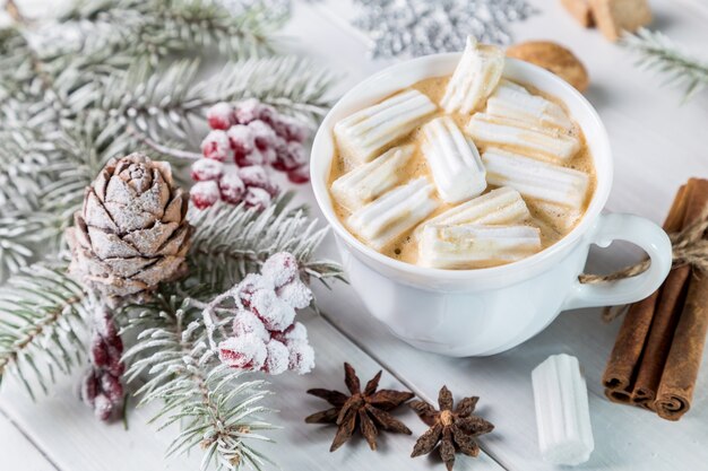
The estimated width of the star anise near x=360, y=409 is 1.4 inches.
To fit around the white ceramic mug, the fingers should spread 3.6 inches.
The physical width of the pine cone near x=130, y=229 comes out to 1.5 inches.
